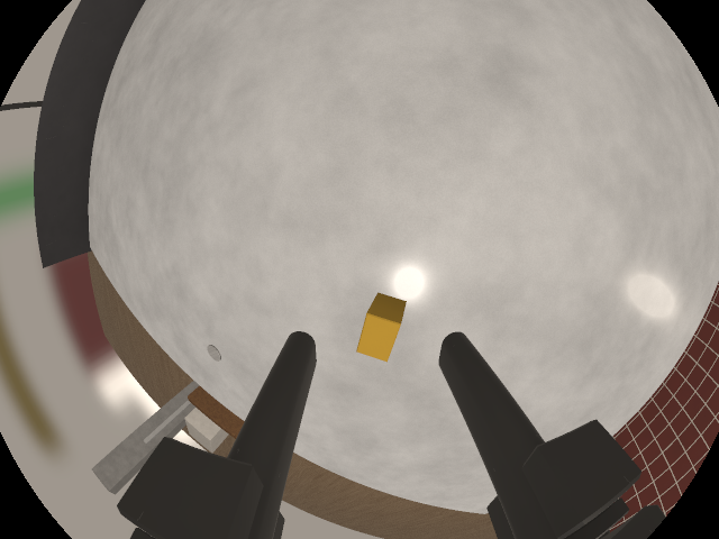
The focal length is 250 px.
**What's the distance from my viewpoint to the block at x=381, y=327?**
~4.9 inches

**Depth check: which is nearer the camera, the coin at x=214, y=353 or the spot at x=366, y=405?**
the spot at x=366, y=405

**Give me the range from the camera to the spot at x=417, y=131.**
~4.6 inches

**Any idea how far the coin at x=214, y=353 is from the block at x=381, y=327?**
~8.0 inches

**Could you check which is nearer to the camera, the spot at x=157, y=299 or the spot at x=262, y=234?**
the spot at x=262, y=234

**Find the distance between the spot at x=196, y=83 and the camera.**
~5.6 inches

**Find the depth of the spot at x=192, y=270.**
~7.8 inches

